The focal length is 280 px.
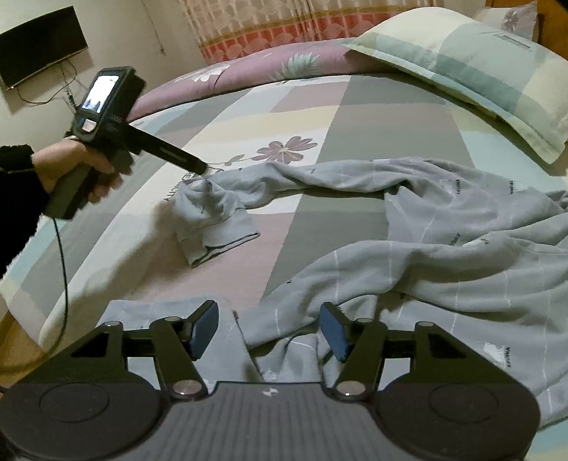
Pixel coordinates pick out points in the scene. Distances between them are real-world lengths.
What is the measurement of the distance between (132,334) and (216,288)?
20.1 cm

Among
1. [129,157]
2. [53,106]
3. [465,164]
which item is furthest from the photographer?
[53,106]

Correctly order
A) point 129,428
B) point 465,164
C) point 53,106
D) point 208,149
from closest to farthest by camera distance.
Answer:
point 129,428
point 465,164
point 208,149
point 53,106

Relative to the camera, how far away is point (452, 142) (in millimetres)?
374

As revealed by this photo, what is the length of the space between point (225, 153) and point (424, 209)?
0.383m

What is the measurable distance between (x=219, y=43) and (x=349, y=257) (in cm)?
272.5

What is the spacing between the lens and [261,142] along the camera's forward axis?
20.35 inches

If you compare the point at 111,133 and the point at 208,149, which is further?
the point at 208,149

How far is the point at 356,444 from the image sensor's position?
38 mm

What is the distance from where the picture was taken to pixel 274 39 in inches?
80.05

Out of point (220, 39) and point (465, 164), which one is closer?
point (465, 164)

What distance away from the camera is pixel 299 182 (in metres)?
0.365

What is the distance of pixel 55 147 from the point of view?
211 mm

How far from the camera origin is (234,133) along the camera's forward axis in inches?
23.11

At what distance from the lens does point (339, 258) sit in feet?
0.707

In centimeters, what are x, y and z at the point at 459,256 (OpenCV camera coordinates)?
(14.4, 1.9, 19.4)

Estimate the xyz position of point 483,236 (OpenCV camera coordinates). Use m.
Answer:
(0.187, 0.003, 0.212)

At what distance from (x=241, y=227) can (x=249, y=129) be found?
323 mm

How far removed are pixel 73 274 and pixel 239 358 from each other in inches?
14.36

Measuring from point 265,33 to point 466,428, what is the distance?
266.9 cm

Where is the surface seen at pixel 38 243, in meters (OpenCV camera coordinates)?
(-0.636, 0.024, 0.511)

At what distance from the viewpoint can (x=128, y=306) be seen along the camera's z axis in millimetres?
269

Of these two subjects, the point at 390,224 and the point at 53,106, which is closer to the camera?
the point at 390,224
